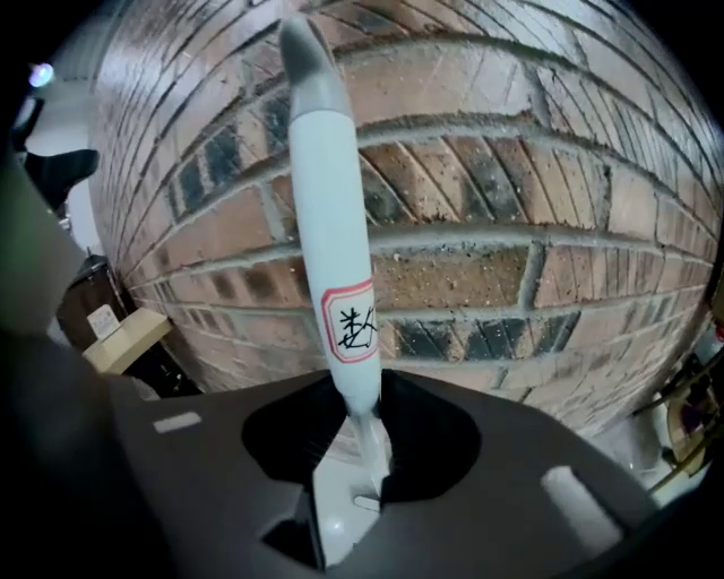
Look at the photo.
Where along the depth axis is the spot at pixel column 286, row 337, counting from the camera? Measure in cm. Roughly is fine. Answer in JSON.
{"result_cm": 19}
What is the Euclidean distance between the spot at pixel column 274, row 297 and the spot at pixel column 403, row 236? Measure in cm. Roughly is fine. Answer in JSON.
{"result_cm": 13}
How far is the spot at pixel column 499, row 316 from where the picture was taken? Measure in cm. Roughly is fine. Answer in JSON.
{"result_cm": 11}
